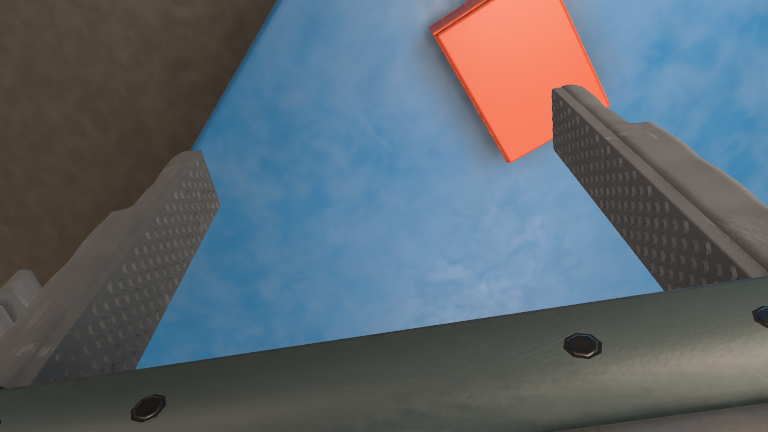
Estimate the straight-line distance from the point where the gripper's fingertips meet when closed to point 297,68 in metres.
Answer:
0.36

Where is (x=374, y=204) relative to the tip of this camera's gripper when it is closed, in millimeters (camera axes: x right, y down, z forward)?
(-8, 12, 402)

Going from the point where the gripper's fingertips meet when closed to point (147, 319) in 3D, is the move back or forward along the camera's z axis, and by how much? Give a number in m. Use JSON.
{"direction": "back", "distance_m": 0.060}

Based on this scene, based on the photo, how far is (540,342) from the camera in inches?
2.88

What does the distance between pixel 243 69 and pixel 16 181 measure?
3.839ft

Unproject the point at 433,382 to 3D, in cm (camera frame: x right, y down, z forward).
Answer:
(0.6, 2.1, 7.0)

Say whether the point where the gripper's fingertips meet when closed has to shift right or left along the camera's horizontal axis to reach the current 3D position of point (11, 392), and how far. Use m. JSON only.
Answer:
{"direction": "left", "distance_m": 0.054}

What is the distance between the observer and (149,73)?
1276mm

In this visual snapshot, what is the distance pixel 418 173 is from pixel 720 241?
49.3 cm

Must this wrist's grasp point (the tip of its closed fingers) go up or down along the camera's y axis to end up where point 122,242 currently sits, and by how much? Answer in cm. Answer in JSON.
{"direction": "down", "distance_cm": 3.2}

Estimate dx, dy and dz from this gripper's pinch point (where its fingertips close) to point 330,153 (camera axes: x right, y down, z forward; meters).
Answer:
(-0.054, -0.041, 0.373)

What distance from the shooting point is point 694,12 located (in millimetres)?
521

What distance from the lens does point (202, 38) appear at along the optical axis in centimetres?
124.2

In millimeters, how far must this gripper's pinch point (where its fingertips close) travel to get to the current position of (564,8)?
349

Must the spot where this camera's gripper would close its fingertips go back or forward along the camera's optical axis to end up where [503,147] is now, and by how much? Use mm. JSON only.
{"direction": "forward", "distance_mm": 329}

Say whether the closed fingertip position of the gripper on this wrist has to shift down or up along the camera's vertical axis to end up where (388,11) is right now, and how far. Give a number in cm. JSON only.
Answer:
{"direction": "up", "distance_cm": 16.5}

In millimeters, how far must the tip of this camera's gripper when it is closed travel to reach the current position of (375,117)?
363

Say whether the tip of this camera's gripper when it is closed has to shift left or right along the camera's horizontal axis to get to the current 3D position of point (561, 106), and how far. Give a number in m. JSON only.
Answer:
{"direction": "right", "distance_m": 0.062}

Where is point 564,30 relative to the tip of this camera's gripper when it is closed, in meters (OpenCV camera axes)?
(0.160, -0.138, 0.278)

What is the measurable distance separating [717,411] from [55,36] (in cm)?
146.4
